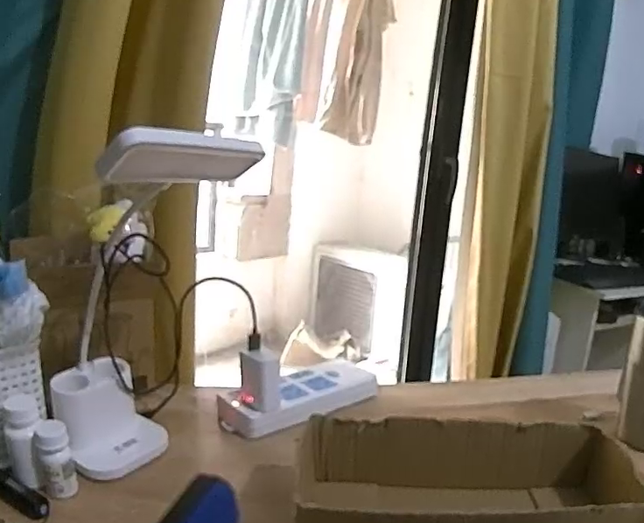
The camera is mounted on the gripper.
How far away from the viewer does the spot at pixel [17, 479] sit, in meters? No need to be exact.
Roughly 0.39m from the viewpoint.

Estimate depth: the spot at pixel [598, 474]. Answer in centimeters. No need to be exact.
40cm or so.

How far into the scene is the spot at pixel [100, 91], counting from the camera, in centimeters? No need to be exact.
Around 60cm.

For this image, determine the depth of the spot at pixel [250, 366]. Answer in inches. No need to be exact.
Roughly 21in.

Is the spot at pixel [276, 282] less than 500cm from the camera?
Yep

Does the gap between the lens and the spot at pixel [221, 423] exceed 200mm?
Yep

